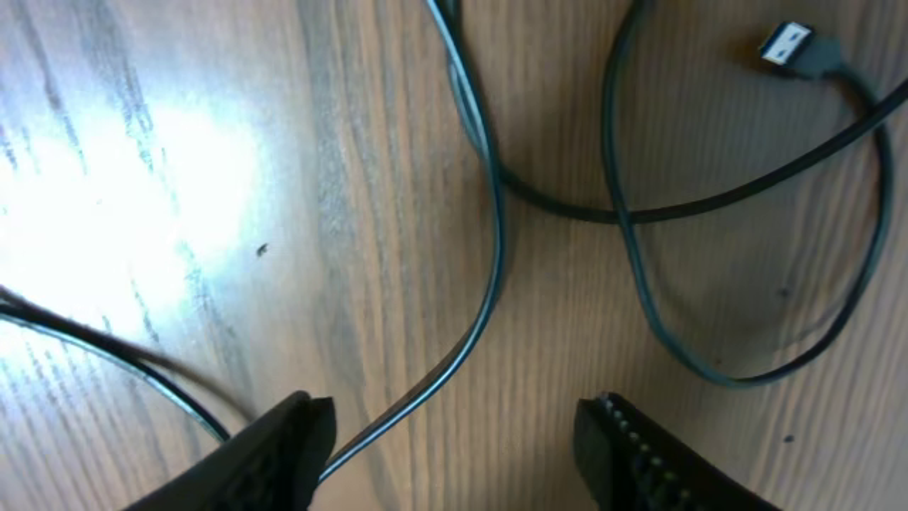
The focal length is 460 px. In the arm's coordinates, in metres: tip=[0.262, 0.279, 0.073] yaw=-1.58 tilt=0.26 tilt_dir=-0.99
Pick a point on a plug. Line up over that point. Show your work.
Plug: pixel (802, 51)
Going straight down, the gripper lands at: (407, 278)
Gap right in the picture: about 0.143 m
Gap up in the picture: about 0.081 m
Picture right, in the arm's axes = (cos(yaw), sin(yaw)) = (cos(-1.58), sin(-1.58)) = (-0.009, -1.000)
Picture up, in the arm's axes = (-sin(yaw), cos(yaw)) = (1.000, -0.009)
Move = gap right * picture right + gap up * picture up = 0.143 * (-0.009, -1.000) + 0.081 * (1.000, -0.009) = (0.080, -0.144) m
Target = tip + move = (0.262, 0.279) + (0.080, -0.144) = (0.342, 0.135) m
Length of the move = sqrt(0.080^2 + (-0.144)^2) = 0.165 m
Lined up already (within 0.02 m)? 0.165 >= 0.02, so no
